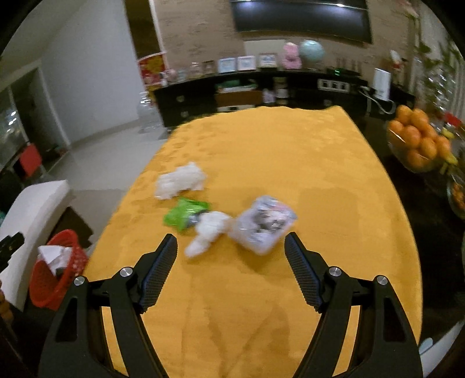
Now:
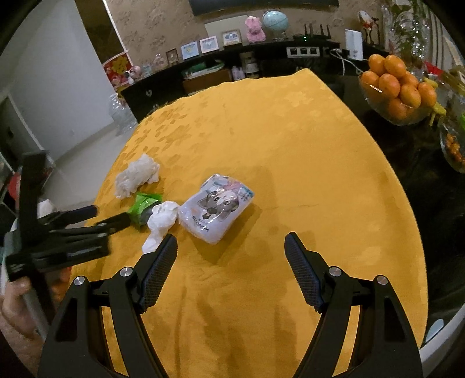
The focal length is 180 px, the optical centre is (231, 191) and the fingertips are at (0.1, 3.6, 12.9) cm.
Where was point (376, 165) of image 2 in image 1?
[392, 205]
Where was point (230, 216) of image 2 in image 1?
[278, 233]
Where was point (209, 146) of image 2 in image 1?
[251, 165]
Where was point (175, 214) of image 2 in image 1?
[224, 224]
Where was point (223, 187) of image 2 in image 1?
[272, 207]
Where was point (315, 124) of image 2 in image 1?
[346, 164]
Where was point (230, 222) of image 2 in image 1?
[278, 237]
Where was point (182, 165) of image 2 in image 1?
[225, 178]
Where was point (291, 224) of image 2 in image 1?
[319, 245]
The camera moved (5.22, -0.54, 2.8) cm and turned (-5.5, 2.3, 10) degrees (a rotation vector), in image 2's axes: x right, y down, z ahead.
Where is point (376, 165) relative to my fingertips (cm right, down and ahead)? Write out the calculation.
Match in image 1: (392, 205)
Lens distortion: too large to triangulate
Depth ≈ 18.0 cm
Right of the camera ≈ 19.5 cm
Down from the camera ≈ -3.6 cm
From the fingertips = (right, down, depth) - fingertips = (19.5, -3.6, 18.0) - (0.1, 3.6, 12.9) = (19.4, -7.2, 5.1) cm
Is that point where the fingertips would close? no
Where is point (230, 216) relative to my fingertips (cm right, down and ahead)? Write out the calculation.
Match in image 1: (278, 233)
Lens distortion: small
Without the rotation = (278, 233) rotated by (5.5, -2.3, -10) degrees = (275, 207)
Disparity in x = 275 - 230 = 45 px
Pixels from centre = 275 - 231 = 44 px
Depth = (focal length × move right - pixels from centre × move ahead) / disparity = (180 × 5.22 - 44 × 2.8) / 45 = (939.6 - 123.2) / 45 = 816.4 / 45 = 18.1 cm
Right of the camera = (x - centre x) × depth / focal length = (230 - 231) × 18.1 / 180 = -0.1 cm
Down from the camera = (y - centre y) × depth / focal length = (216 - 191) × 18.1 / 180 = 2.5 cm
From the fingertips = (right, down, depth) - fingertips = (-0.1, 2.5, 18.1) - (0.1, 3.6, 12.9) = (-0.2, -1.1, 5.2) cm
Is that point where the fingertips would close? no
